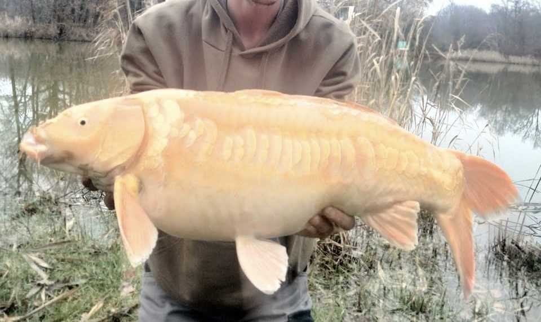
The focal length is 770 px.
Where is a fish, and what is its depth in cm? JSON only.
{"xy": [266, 173], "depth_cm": 126.0}
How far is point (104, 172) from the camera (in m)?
1.222
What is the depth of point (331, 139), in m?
1.303
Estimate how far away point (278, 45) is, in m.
1.567
